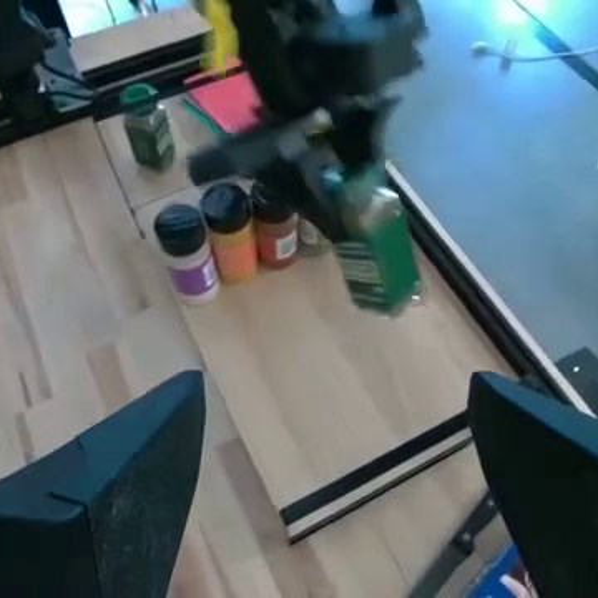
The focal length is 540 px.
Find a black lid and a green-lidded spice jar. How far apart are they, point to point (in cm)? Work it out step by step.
Black lid: pixel (176, 223), depth: about 47.9 cm
Green-lidded spice jar: pixel (148, 127), depth: about 65.7 cm
Difference in the image plane: about 16.1 cm
Depth difference = 65.7 - 47.9 = 17.8 cm
Distance = sqrt(difference in the image plane^2 + depth difference^2) = sqrt(16.1^2 + 17.8^2) = 24.0 cm
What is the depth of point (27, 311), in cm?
62.2
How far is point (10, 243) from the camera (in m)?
0.67
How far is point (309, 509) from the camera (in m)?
0.47
